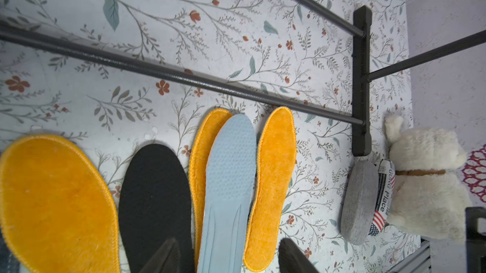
Does the direction the gripper faces take it within 5 centimetres of the yellow-edged insole @ 217,117?

yes

how far is the hand from the light blue-grey insole @ 232,159 at the finger tips

15.6 centimetres

How far must I push the gripper forward so the fingertips line up with the yellow-edged insole @ 217,117?

17.2 centimetres

What lateral correction lines the TCP up with the yellow insole @ 276,157?

right: 6.8 centimetres

